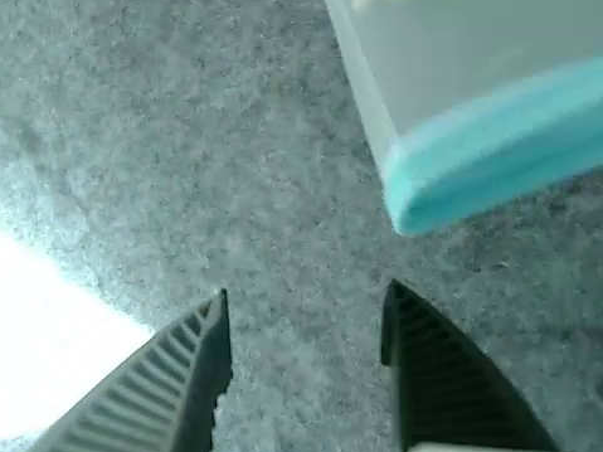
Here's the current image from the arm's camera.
- point (256, 426) z distance from camera (centimetres): 25.0
- point (549, 397) depth value (centimetres): 21.9
- point (58, 116) z-depth (centimetres): 27.4
- point (324, 223) depth (from camera) (centimetres): 24.0
